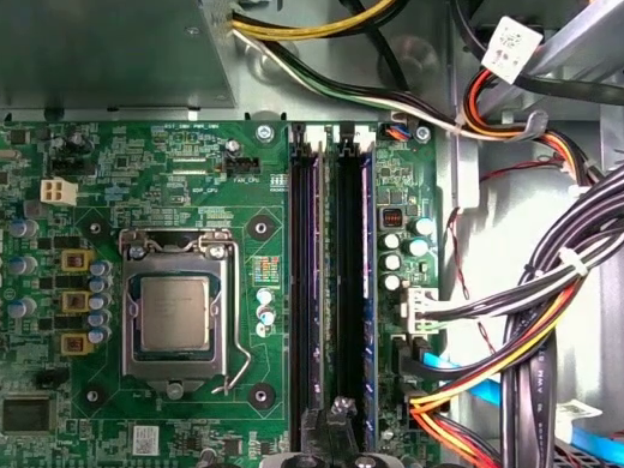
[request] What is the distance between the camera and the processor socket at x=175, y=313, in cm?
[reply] 20.5 centimeters
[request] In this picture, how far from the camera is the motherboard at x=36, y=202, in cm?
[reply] 20.7 centimeters
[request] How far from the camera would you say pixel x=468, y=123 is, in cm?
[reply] 20.3 centimeters
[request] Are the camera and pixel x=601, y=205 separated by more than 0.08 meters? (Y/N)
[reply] Y
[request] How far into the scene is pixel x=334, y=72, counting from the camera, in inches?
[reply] 9.2 inches
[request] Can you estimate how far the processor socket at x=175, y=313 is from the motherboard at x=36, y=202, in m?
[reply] 0.080 meters
